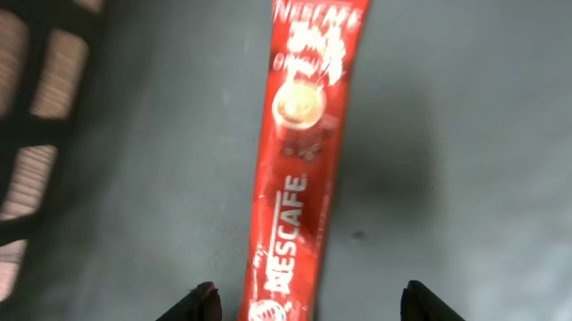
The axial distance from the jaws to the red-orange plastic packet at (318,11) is 72 mm.
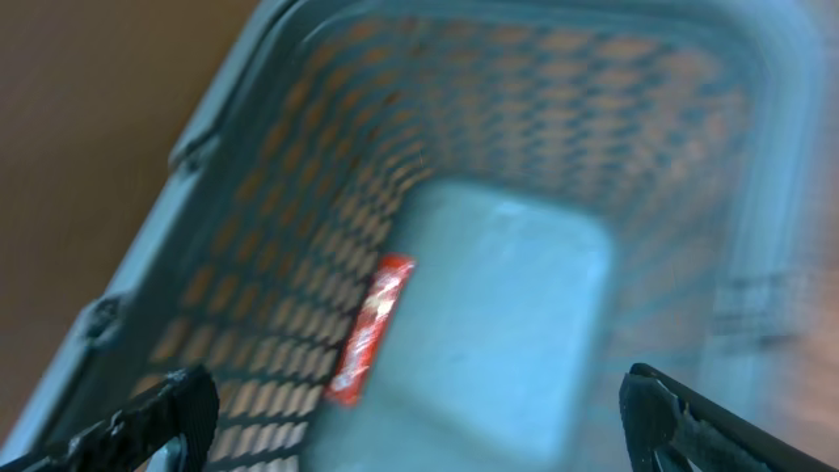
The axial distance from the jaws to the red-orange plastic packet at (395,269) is 318 mm.
